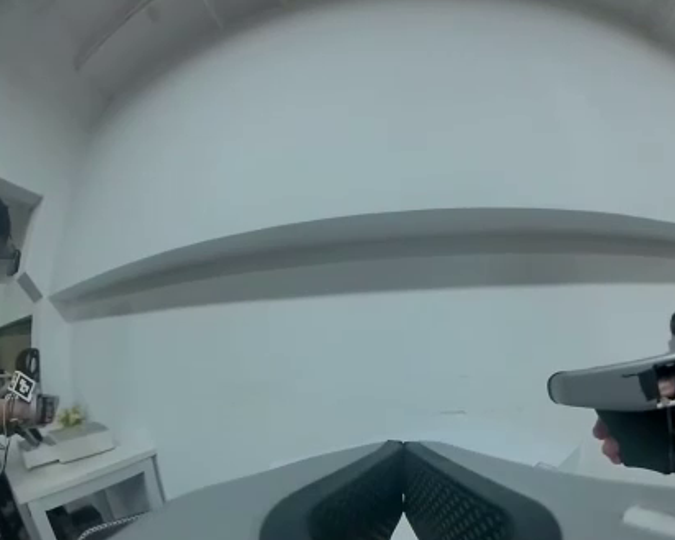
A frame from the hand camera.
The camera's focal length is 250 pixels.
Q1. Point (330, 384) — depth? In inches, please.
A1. 25.6

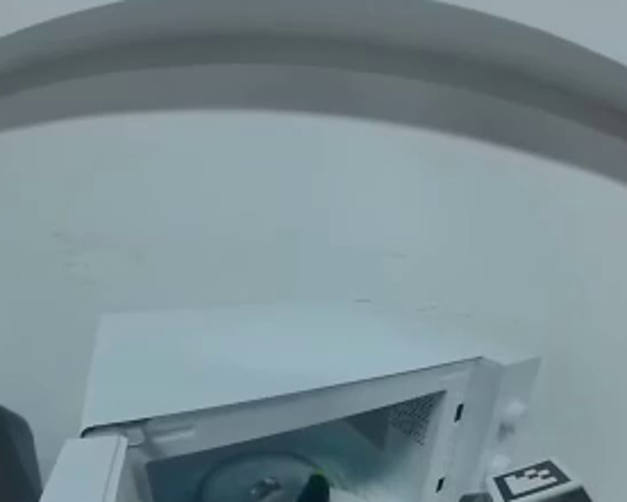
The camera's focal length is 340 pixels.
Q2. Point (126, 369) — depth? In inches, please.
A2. 9.4

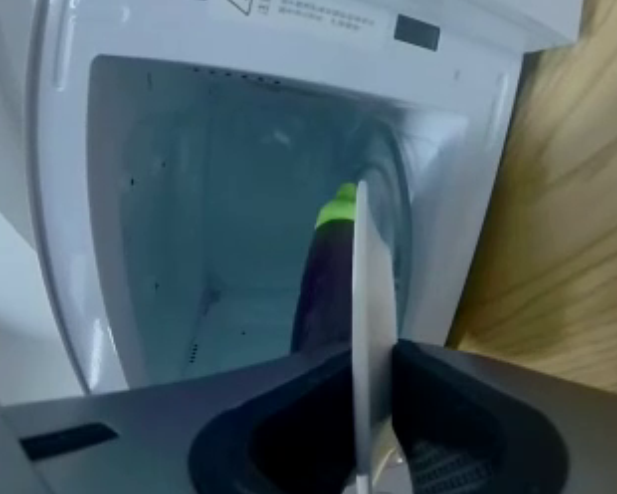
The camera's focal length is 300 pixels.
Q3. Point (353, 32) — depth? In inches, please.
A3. 4.2

